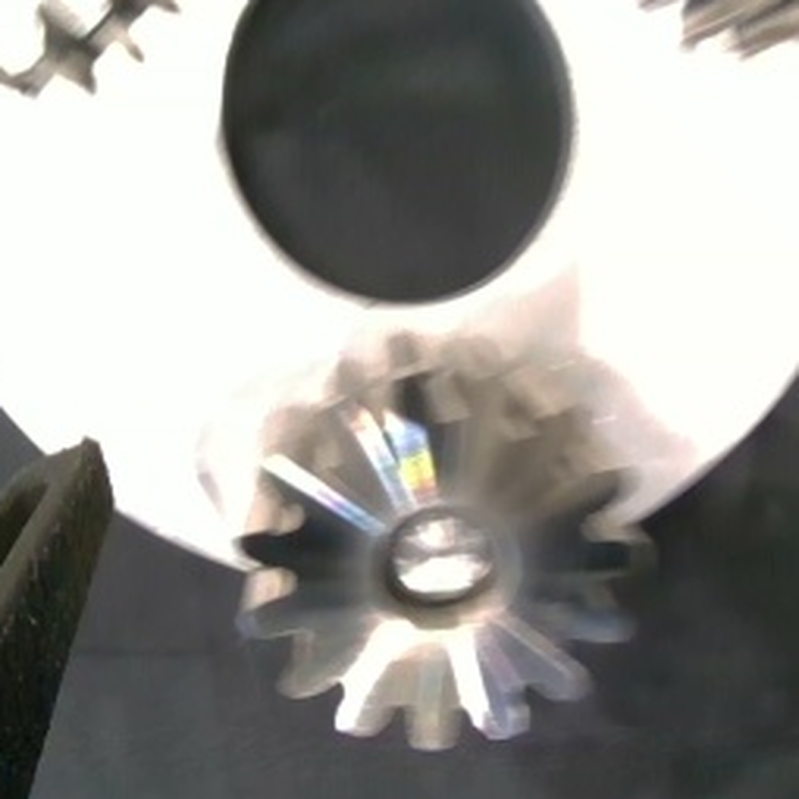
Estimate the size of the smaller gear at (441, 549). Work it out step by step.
True span ≈ 4.5 cm
Edges: (407, 719), (482, 347)
Apparent span = √((482 − 407)² + (719 − 347)²) = 379 px
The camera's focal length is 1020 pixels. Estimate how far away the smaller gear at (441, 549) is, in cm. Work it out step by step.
Depth = focal length × true span / apparent span = 1020 × 4.5 / 379 = 12.1 cm
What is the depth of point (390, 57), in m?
0.14
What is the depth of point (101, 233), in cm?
14.3
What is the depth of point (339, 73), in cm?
14.4
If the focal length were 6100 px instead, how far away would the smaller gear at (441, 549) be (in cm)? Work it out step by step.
Depth = focal length × true span / apparent span = 6100 × 4.5 / 379 = 72.4 cm
